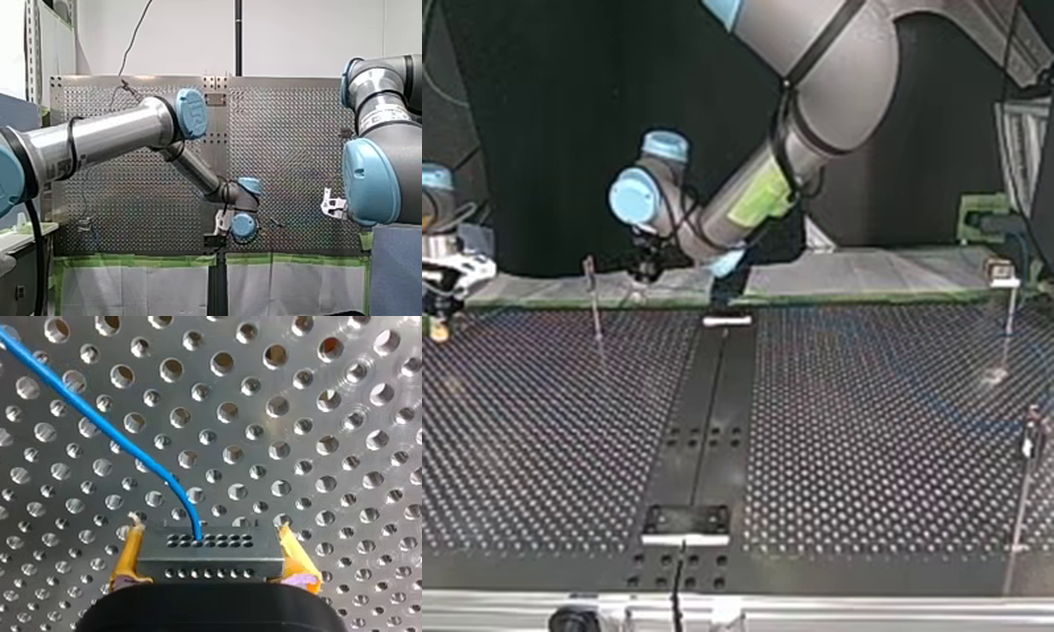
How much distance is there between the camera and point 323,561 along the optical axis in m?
0.209

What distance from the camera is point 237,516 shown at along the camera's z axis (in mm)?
195

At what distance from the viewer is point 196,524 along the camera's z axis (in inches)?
4.61

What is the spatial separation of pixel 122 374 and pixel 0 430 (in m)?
0.063

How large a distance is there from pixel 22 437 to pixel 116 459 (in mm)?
42

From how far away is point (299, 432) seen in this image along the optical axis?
0.171 meters

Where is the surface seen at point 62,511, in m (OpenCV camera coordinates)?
(-0.074, 0.019, 0.197)

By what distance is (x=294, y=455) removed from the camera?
0.176 meters

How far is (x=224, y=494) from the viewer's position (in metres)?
0.188

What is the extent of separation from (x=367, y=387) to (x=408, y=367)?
0.016m

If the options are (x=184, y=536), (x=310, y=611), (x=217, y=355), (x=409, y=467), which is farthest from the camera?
(x=409, y=467)

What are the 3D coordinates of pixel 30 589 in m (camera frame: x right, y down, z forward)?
(-0.105, 0.067, 0.229)

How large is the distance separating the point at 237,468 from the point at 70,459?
0.076 metres

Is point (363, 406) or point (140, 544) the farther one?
point (363, 406)

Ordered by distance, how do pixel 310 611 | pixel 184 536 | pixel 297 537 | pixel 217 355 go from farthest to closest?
1. pixel 297 537
2. pixel 217 355
3. pixel 184 536
4. pixel 310 611

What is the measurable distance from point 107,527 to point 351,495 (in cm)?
12.1

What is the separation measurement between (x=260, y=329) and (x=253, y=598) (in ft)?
0.343

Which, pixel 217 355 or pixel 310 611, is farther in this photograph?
pixel 217 355

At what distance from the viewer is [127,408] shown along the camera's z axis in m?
0.167

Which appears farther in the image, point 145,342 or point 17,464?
point 17,464

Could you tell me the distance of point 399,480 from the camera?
181 millimetres

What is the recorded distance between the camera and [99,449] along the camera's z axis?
0.583ft

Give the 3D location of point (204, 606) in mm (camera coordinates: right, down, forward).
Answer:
(-1, 26, 78)
